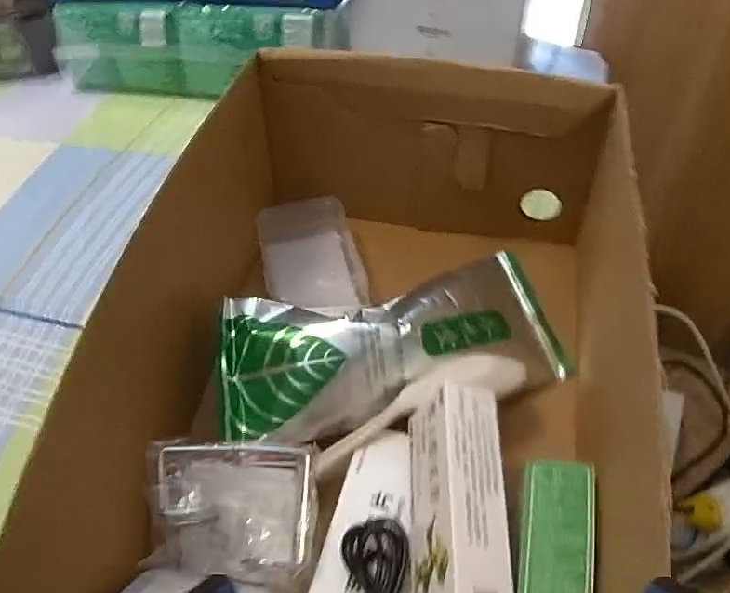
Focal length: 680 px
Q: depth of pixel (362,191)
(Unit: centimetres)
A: I'd say 45.1 centimetres.
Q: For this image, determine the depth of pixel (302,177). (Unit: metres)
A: Maybe 0.448 metres.
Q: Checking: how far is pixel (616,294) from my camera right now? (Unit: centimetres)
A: Looks like 32.0 centimetres.
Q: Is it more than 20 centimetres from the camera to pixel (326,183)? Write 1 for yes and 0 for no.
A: 1
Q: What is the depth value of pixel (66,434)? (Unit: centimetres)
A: Somewhere near 23.8 centimetres.
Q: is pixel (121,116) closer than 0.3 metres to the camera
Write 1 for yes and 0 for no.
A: 0
